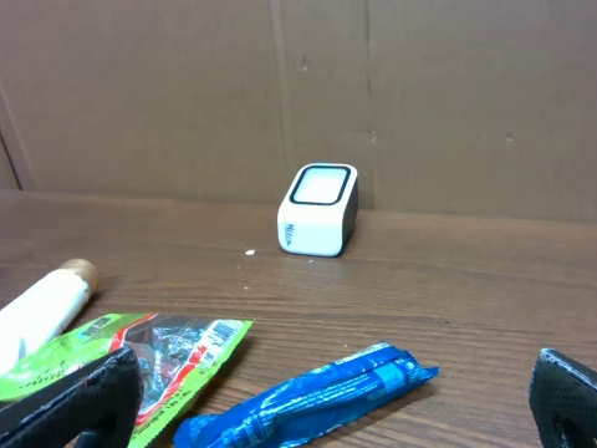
(1) If this photo were flipped vertically, which side of the white tube @ 34,317 would the blue wrapper @ 325,398 appear on, left or right?
Solution: right
(2) Which way, right or left, is the correct direction to pan the camera to centre the white tube @ 34,317?
Solution: left
(3) If you read the photo like a line of Hebrew text, does the green snack bag @ 183,346 come before or after the middle?
Solution: after
